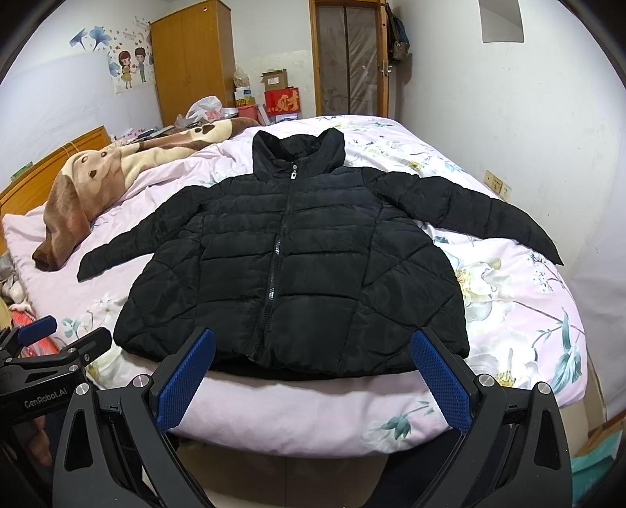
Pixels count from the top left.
Operator: What's the range from the camera to the spot at pixel (x=200, y=145) in millimeters?
Robot: 982
Operator: What's the range from the camera to the spot at pixel (x=201, y=369) in millimeters?
Robot: 95
Operator: What's the range from the camera to the spot at pixel (x=393, y=143) in millimeters?
Robot: 705
Operator: What's the range from the camera to the spot at pixel (x=432, y=362) in millimeters?
Robot: 89
Operator: What's the range from the camera to the spot at pixel (x=107, y=292) in millimeters?
Robot: 360
Operator: What's the range from the camera to the spot at pixel (x=492, y=227) in millimeters?
Robot: 353
